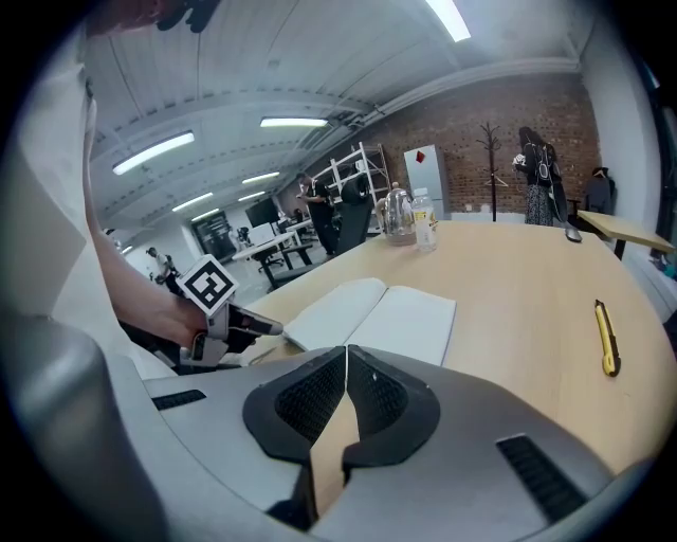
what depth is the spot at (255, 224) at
3413mm

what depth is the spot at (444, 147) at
2041mm

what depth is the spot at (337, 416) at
156mm

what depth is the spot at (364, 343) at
234mm

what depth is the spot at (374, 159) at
3068mm

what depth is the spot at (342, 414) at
158mm

